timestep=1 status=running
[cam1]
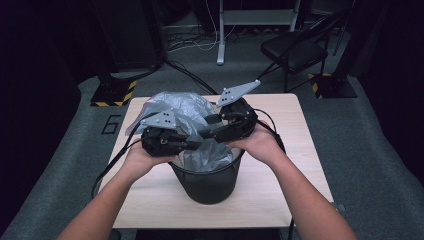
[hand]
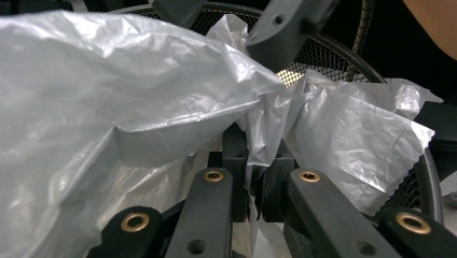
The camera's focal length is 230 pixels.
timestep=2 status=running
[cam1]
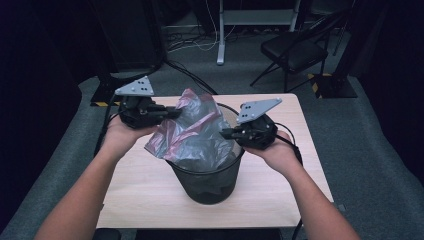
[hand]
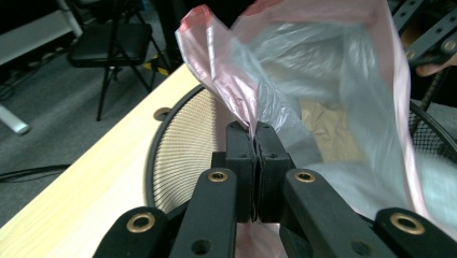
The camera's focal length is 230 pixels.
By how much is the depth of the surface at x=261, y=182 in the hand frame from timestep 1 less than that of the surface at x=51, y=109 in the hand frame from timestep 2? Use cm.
150.4 centimetres.

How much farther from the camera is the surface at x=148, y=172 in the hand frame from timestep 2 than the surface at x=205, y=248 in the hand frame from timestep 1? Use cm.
12.6 centimetres.

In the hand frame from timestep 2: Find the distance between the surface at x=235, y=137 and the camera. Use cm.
About 9.5 centimetres.

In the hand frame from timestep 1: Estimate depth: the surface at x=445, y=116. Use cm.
About 38.9 centimetres.

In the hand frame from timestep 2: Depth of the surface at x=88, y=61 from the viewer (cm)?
About 119.1 centimetres.

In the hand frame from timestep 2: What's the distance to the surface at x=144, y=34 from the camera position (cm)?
About 128.9 centimetres.

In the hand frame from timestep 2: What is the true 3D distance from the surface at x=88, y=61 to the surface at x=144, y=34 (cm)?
About 32.8 centimetres.

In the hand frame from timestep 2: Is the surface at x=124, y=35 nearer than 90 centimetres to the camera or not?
No.

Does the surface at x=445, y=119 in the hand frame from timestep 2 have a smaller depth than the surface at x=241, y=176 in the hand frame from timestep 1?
No.

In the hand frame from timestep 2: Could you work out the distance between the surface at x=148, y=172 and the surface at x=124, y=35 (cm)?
About 131.0 centimetres.

